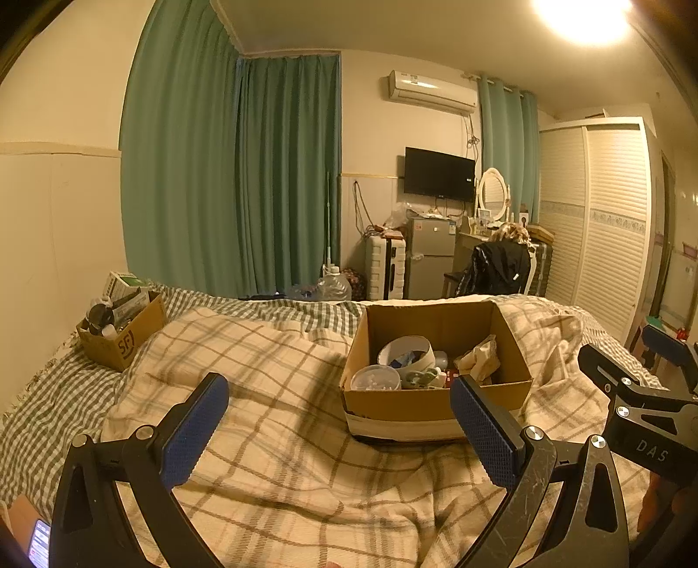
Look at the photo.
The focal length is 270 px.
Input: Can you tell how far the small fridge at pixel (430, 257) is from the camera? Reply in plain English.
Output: It's about 206.8 centimeters away.
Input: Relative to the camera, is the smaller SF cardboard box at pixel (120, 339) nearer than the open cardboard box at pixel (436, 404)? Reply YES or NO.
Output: NO
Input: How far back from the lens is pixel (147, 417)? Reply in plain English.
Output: Close to 23.6 centimeters.
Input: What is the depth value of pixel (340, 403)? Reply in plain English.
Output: It's roughly 36.1 centimeters from the lens.
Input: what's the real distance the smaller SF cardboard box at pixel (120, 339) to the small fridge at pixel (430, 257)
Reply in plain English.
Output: Estimated: 208.0 centimeters.
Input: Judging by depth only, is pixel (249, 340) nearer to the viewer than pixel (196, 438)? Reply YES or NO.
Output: NO
